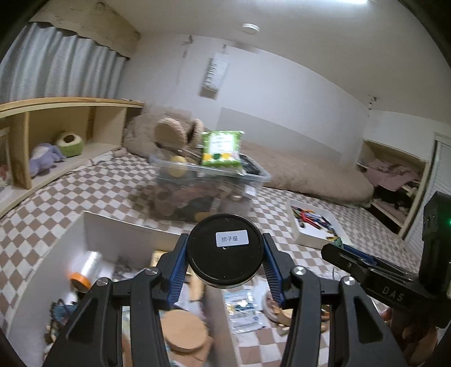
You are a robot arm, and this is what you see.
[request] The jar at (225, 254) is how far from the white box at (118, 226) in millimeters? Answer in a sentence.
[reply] The real-world distance between the white box and the jar is approximately 258 millimeters.
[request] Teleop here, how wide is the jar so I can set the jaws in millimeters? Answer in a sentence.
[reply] To fit around the jar, the fingers should spread 47 millimeters.
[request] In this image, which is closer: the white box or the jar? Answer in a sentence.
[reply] Measured from the camera, the closer of the white box and the jar is the jar.
